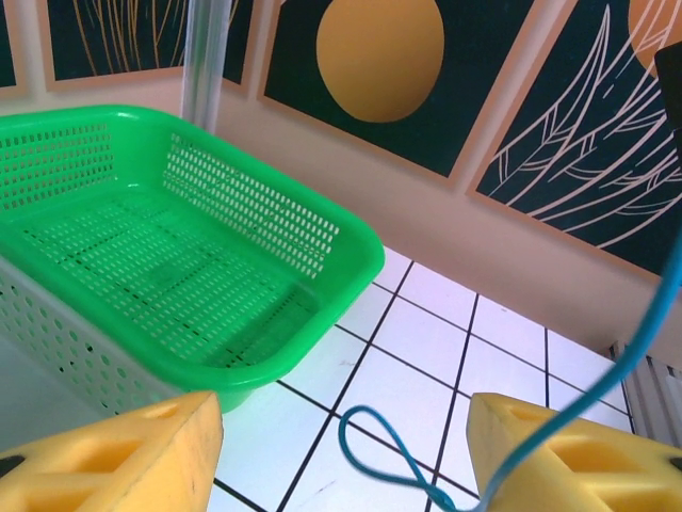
1. Work out how far the bright green basket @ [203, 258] is from the camera's viewpoint.
18.5 inches.
2. Lateral offset direction of the bright green basket relative to the TCP: left or right?
Left.
